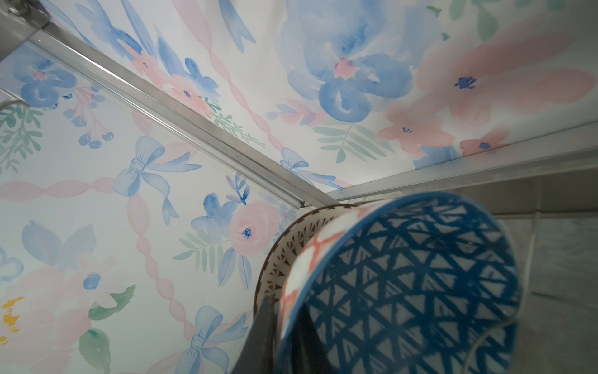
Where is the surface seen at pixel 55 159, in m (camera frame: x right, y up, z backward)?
(-0.481, 0.056, -0.444)

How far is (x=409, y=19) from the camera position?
0.152 meters

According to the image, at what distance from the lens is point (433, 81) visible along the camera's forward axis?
0.178 m

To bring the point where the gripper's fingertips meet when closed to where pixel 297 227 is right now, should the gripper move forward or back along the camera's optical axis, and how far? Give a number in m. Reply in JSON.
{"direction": "forward", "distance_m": 0.034}

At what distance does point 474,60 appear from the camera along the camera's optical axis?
153 millimetres

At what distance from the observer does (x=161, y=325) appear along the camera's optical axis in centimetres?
46.3

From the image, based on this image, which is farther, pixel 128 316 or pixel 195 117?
pixel 128 316

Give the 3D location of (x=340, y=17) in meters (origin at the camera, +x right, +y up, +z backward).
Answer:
(0.048, 0.132, -0.173)

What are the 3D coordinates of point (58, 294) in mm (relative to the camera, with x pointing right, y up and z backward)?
(-439, -198, -409)

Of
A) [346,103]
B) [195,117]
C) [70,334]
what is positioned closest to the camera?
[195,117]

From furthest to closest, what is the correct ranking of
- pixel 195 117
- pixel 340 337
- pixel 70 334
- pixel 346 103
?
pixel 70 334 > pixel 346 103 > pixel 195 117 > pixel 340 337

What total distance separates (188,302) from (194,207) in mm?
206

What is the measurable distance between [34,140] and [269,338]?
2.128ft

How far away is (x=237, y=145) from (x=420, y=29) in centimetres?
16.0

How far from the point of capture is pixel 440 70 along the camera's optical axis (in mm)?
169

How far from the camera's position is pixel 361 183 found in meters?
0.369

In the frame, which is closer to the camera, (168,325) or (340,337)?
(340,337)

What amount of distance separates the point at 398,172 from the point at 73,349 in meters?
0.661

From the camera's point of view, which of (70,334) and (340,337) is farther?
(70,334)

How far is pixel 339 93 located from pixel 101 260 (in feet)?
1.804

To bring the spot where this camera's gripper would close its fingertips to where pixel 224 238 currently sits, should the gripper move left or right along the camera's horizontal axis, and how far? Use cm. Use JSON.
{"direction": "left", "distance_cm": 14.8}

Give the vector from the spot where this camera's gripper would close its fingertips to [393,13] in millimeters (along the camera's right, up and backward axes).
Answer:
(83, 170, -60)

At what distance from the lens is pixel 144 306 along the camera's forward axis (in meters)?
0.458

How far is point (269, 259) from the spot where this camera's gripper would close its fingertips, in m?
0.030

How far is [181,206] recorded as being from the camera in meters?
0.515

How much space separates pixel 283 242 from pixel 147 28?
14.38 inches

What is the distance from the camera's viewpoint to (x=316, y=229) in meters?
0.129
